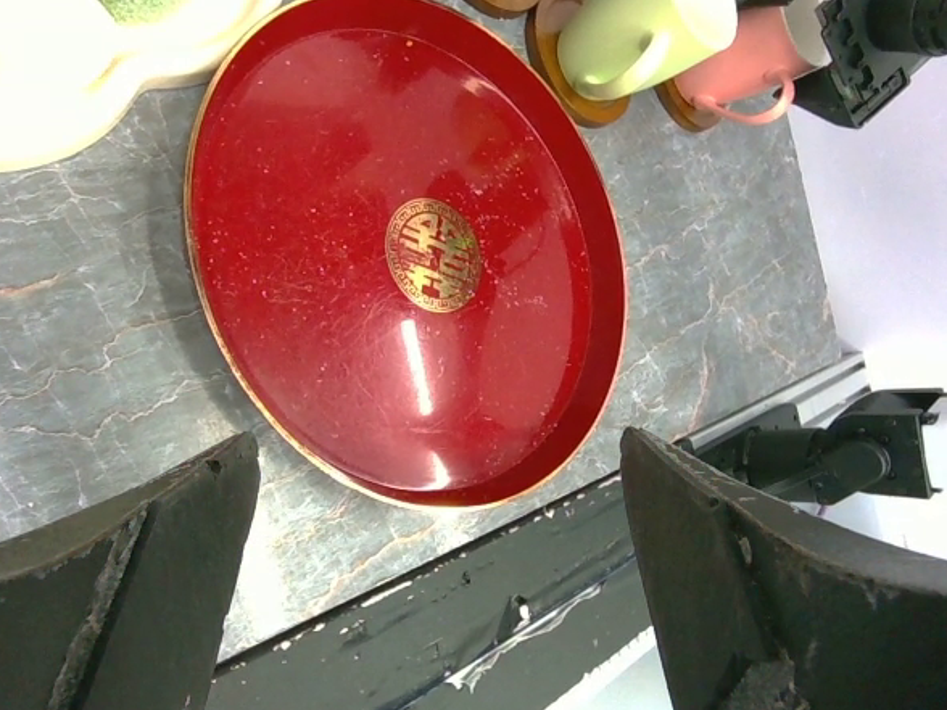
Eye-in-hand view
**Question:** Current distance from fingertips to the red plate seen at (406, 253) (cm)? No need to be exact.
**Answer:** 24 cm.

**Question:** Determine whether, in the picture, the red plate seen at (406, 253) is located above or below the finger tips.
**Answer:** Above.

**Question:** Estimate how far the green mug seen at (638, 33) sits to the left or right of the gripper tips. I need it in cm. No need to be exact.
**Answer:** 13 cm to the right.

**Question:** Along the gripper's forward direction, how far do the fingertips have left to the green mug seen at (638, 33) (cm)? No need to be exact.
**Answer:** 35 cm.

